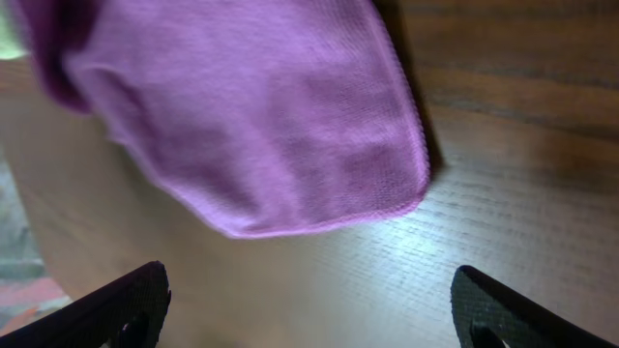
Query: Before grasping the cloth at (248, 93), does the gripper need to go left?
Result: Yes.
Query: How far is it, along the gripper's heading, from the fingertips to the cloth at (248, 93) in centimeters?
Result: 10.3
Query: Robot, how far up or down in your own frame do you need to shift to line up with the cloth at (248, 93) in centimeters?
Result: 3.9 up
